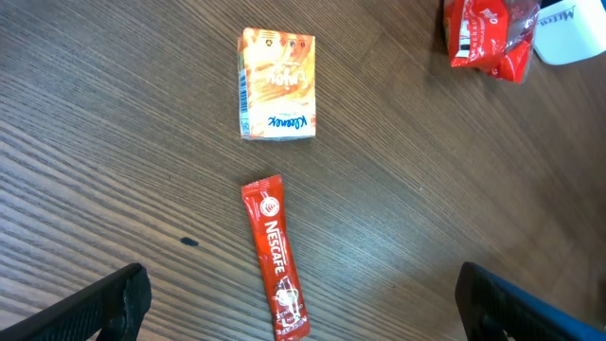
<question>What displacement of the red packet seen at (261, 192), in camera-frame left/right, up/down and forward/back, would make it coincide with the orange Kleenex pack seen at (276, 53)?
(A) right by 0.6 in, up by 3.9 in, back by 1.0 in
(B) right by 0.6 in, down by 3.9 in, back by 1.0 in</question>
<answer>(A) right by 0.6 in, up by 3.9 in, back by 1.0 in</answer>
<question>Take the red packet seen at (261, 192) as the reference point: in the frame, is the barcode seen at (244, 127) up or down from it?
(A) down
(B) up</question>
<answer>(B) up</answer>
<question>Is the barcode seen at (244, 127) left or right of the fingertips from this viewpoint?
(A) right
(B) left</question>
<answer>(B) left</answer>
